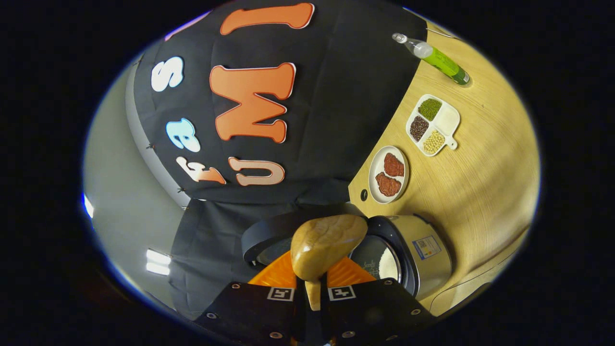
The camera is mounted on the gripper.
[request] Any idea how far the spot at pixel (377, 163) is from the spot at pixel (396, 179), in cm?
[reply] about 12.8 cm
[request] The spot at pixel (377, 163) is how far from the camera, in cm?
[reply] about 52.8 cm
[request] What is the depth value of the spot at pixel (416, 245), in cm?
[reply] about 16.4 cm
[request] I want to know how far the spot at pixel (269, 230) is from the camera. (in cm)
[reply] about 17.8 cm
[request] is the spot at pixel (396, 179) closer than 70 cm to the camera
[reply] yes
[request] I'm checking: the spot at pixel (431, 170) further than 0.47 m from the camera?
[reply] no
